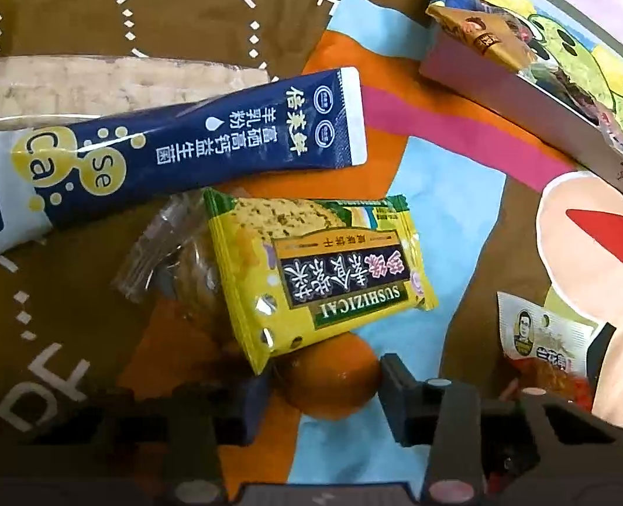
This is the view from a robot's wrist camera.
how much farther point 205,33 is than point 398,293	3.8 cm
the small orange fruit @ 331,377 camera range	13.5 cm
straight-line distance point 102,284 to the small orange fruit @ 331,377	8.2 cm
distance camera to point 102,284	13.2 cm
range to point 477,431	7.7 cm
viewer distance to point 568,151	25.1 cm
